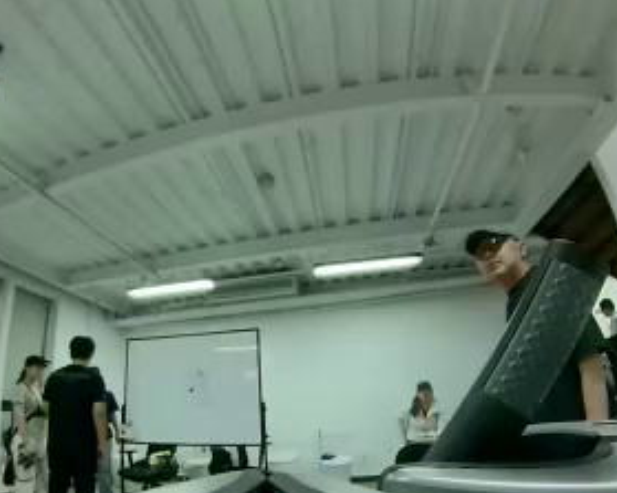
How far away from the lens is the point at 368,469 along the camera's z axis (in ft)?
12.12

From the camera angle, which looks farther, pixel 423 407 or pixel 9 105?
pixel 423 407

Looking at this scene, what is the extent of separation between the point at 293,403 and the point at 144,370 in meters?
2.36

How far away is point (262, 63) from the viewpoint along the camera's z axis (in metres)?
1.80

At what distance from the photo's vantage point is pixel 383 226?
3432 mm

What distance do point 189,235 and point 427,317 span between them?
10.691 feet

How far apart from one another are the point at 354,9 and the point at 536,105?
4.055 ft

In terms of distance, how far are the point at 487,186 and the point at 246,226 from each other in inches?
92.69

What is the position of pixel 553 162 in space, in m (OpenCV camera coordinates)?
(2.075, -0.772, 2.595)

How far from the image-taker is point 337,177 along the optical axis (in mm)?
2833

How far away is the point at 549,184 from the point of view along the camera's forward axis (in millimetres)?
2698

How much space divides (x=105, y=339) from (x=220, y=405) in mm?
2987

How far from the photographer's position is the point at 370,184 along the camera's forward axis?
2.96m

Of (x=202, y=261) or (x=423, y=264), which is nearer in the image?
(x=202, y=261)

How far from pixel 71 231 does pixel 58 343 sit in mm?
1704

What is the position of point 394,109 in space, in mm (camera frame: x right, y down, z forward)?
(511, -811, 1957)

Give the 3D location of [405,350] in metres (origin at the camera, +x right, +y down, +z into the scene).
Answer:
(1.332, 1.356, 4.290)

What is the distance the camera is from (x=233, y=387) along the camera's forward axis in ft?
7.40

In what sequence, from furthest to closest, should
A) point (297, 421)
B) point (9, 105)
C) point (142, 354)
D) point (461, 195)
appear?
point (297, 421) > point (461, 195) > point (142, 354) > point (9, 105)

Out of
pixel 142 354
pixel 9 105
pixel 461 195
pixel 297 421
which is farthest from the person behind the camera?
pixel 297 421

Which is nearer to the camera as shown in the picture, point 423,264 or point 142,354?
point 142,354

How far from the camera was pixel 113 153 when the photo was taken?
2.07 meters

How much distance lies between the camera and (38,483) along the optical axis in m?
1.76
